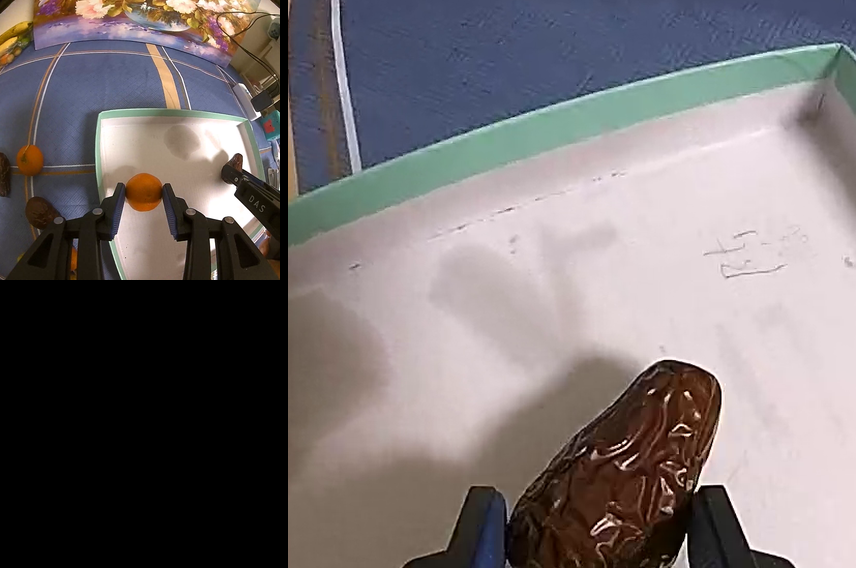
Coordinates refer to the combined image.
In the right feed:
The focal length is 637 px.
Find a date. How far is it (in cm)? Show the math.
Position in the image: (617, 492)
Endpoints: (572, 438), (684, 534)
Apparent size = sqrt((684 - 572)^2 + (534 - 438)^2) = 148 px
Actual size: about 2.8 cm
Depth = focal length * actual size / apparent size = 637 * 2.8 / 148 = 12.1 cm
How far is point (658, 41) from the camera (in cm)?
19.1
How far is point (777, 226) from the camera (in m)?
0.165
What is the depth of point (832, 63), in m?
0.156
